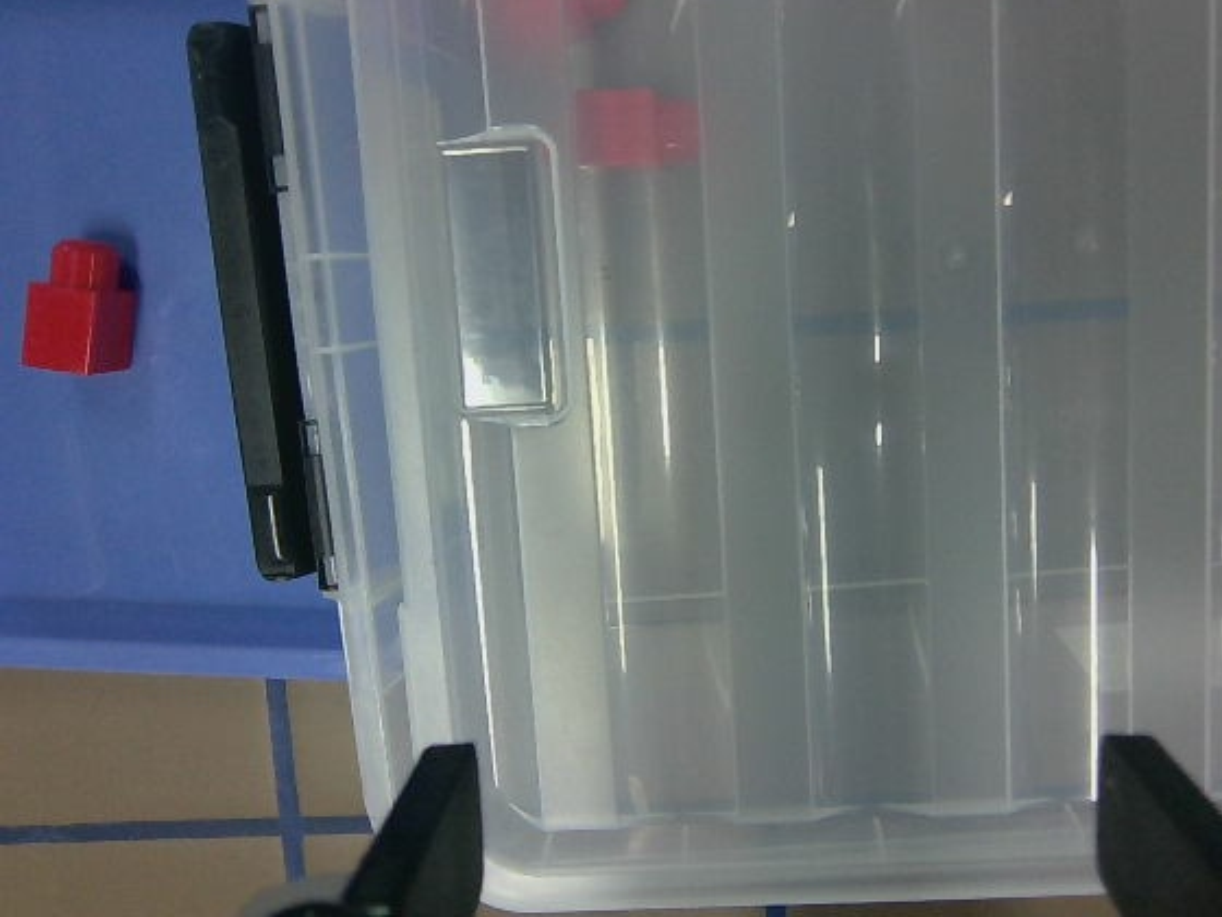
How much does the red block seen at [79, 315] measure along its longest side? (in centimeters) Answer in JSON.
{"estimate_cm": 5.8}
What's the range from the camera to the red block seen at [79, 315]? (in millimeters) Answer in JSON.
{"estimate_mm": 437}
